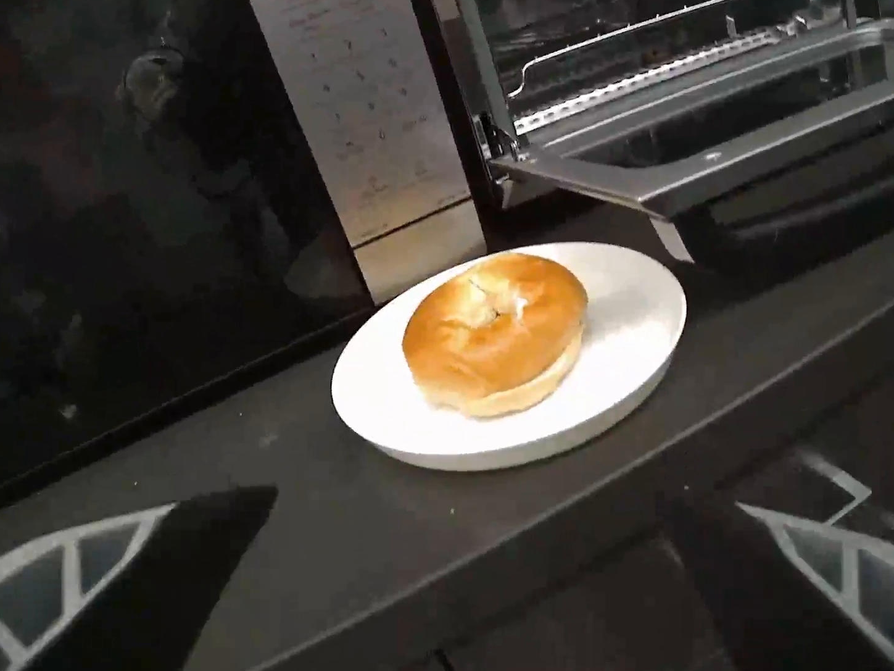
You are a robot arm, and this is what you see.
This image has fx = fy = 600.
[request] What would the coordinates of the bagel be in the camera's reference frame (x right, y down, z forward), in cm?
[reply] (1.3, 0.1, 26.4)
